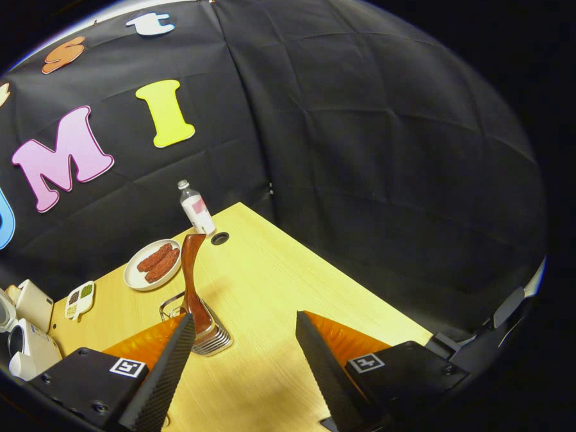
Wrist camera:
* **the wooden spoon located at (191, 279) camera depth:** 25.1 cm
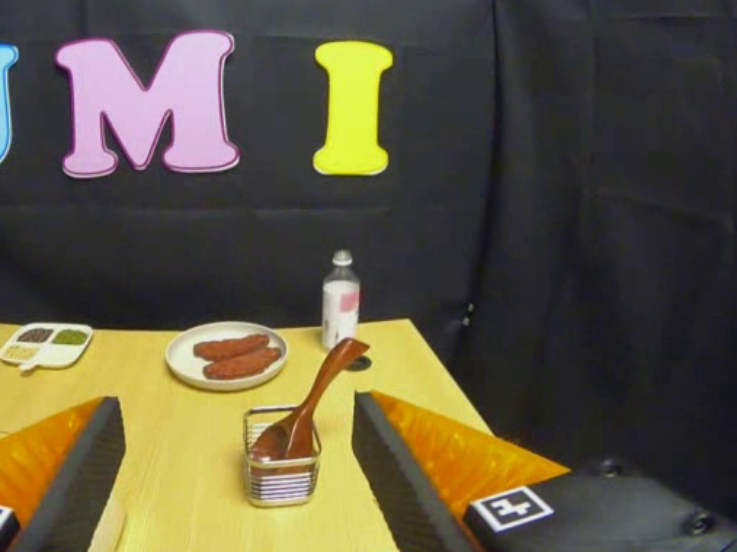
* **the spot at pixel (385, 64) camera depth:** 88.5 cm
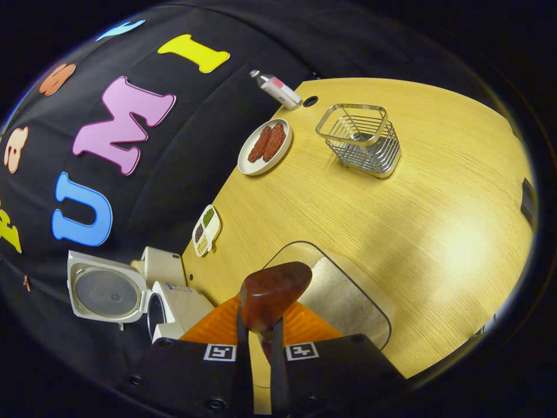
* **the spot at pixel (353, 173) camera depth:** 30.0 cm
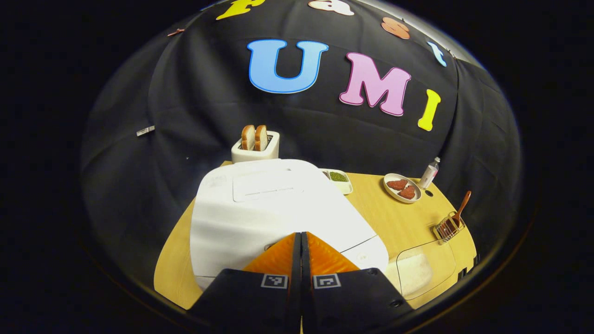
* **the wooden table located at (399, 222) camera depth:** 40.2 cm
